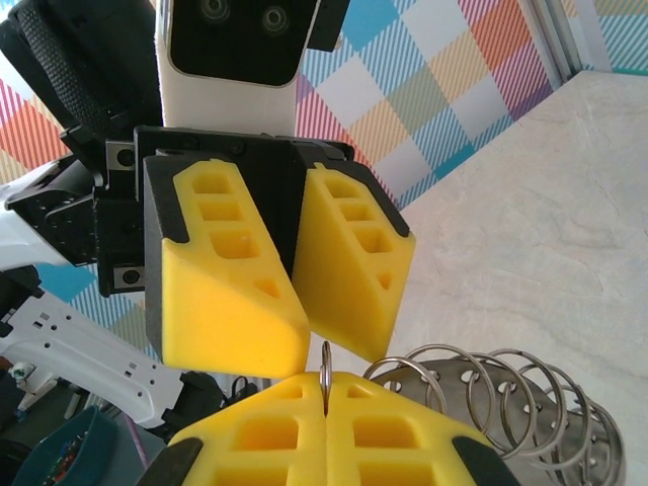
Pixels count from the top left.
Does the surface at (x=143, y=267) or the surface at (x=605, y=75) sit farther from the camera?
The surface at (x=605, y=75).

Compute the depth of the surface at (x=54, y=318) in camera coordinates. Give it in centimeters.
About 41.3cm.

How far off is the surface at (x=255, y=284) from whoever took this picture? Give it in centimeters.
About 8.8cm.

